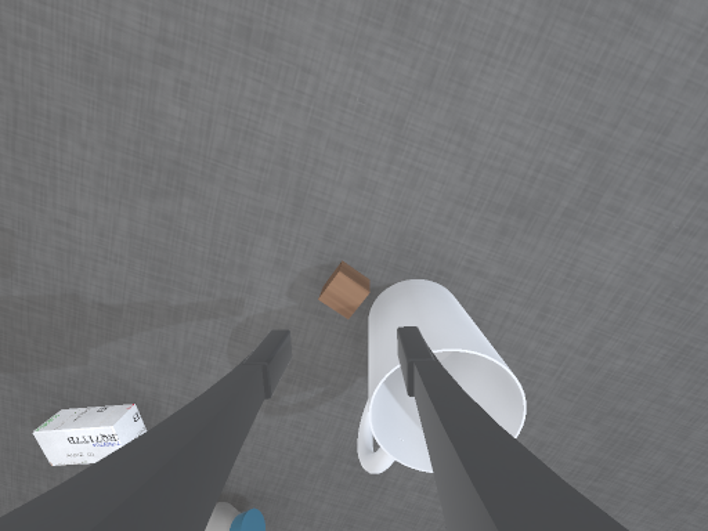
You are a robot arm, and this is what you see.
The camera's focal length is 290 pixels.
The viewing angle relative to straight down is 17 deg.
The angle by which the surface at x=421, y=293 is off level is 89 deg.
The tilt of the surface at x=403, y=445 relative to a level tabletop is 90 deg.
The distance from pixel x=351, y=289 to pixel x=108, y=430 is 9 in.
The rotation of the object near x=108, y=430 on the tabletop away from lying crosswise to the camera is 7 deg.
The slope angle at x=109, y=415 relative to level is 90 deg.
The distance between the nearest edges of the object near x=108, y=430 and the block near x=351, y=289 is 8 in.
